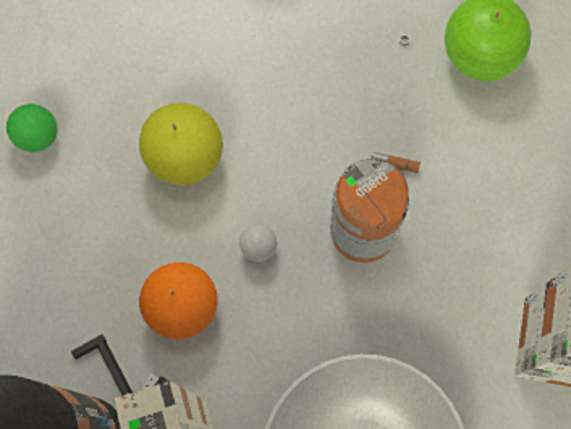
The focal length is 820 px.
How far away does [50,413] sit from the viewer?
507mm

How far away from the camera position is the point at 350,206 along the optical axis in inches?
24.39

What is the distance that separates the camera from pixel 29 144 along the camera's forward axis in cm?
73.3

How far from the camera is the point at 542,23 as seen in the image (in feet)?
2.585

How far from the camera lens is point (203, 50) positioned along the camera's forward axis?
789mm

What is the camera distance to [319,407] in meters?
0.676

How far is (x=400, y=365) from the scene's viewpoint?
645 mm

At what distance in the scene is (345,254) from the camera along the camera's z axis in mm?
714

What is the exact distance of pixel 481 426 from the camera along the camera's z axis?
681mm
